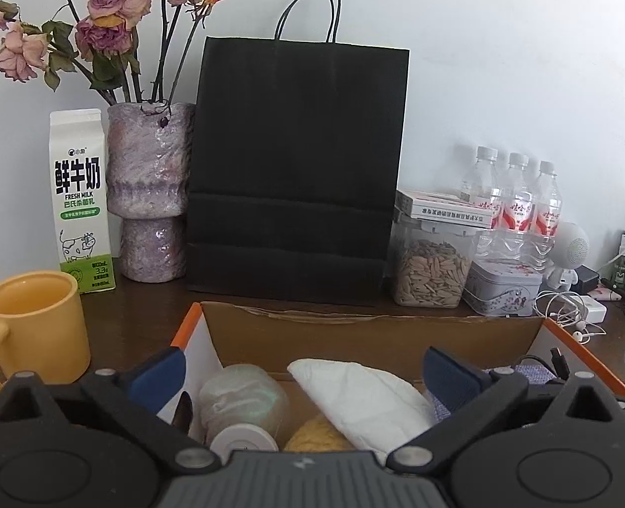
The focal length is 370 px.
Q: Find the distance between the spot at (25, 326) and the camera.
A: 21.6 centimeters
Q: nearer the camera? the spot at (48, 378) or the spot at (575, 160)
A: the spot at (48, 378)
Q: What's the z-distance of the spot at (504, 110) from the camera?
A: 51.4 centimeters
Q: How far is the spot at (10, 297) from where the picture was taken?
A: 25.6 centimeters
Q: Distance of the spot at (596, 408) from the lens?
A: 6.6 centimeters
